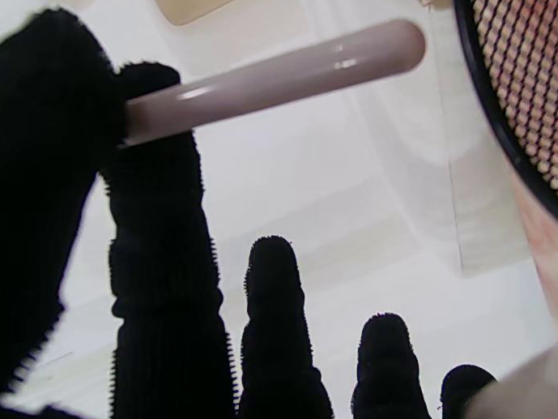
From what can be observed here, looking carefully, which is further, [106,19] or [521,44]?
[106,19]

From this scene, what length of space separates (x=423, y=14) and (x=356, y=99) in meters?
0.093

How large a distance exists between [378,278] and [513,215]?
0.140m

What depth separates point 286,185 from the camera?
43.4 centimetres

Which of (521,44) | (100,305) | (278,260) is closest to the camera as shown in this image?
(521,44)

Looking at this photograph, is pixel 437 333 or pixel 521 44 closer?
pixel 521 44

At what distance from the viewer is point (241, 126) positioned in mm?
422

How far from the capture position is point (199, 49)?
0.399 meters

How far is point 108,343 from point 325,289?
25.9cm

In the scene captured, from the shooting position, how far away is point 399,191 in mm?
430

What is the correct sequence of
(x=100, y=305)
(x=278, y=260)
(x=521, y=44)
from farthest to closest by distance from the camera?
(x=100, y=305) > (x=278, y=260) > (x=521, y=44)

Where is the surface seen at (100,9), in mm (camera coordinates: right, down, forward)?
(-160, -179, 389)

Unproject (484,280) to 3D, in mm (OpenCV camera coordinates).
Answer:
(200, 68, 434)

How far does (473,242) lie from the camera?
43.0 cm

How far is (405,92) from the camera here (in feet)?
1.346

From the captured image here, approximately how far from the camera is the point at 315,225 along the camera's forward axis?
17.36 inches

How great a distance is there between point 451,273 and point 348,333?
0.119 m

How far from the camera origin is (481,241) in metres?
0.428

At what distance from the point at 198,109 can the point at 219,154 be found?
356 mm

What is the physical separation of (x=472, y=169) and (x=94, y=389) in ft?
1.570

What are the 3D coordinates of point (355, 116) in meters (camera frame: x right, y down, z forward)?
(0.073, -0.088, 0.418)

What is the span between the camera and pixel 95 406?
0.521 metres
